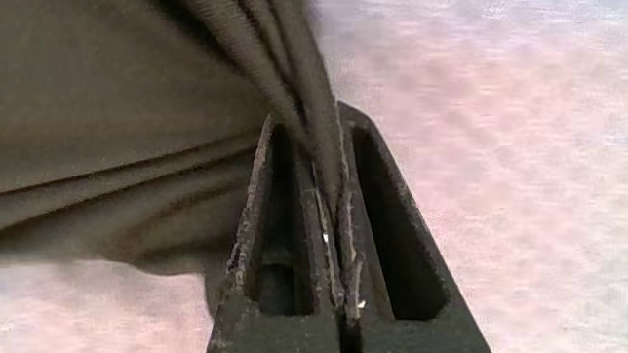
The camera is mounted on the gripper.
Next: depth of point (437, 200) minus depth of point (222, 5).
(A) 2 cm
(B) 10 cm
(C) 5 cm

(C) 5 cm

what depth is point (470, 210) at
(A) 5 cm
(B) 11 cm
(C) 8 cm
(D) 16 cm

(D) 16 cm

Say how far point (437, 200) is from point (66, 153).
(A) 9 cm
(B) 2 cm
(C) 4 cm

(A) 9 cm

